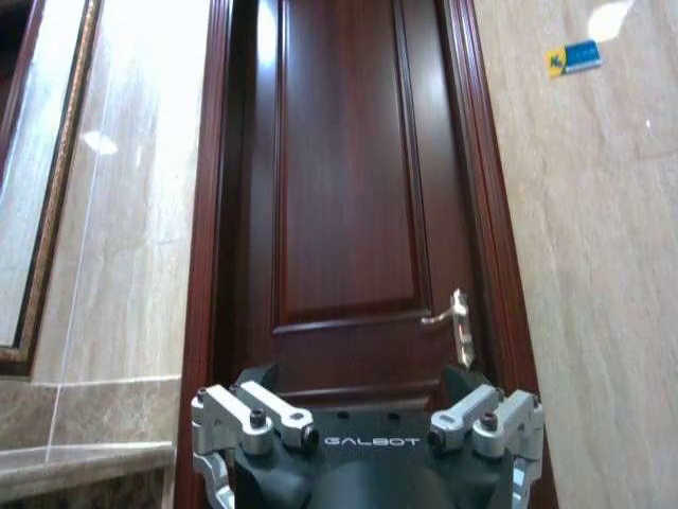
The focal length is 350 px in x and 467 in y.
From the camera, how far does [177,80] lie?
1105mm

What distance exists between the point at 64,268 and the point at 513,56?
1.311 meters

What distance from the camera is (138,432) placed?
2.805 feet

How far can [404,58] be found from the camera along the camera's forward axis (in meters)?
1.089

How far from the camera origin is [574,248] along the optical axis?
76.7cm

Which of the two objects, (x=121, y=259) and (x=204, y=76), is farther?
(x=204, y=76)

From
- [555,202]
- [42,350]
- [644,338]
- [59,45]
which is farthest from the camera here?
[59,45]

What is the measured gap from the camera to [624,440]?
0.668m

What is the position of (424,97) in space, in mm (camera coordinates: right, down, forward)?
(249, -372, 1044)

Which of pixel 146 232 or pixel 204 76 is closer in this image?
pixel 146 232

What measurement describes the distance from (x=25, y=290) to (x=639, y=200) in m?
1.450

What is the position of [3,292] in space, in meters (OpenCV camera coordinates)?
(-1.002, 0.072, 1.007)

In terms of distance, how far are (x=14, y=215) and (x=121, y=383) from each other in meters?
0.609

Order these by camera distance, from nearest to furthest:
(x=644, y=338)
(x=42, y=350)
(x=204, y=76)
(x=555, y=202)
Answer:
(x=644, y=338)
(x=555, y=202)
(x=42, y=350)
(x=204, y=76)

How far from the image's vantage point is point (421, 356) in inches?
34.29

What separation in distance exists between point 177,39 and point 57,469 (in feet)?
3.328

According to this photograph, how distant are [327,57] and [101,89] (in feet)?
2.510

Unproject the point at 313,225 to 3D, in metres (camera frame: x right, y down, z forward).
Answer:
(-0.089, -0.076, 1.020)

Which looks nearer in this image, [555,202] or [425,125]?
[555,202]

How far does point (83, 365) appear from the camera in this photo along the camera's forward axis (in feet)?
3.005

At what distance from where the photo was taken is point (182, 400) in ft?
2.736

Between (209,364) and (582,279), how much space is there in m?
0.890

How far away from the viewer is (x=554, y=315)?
74.5cm
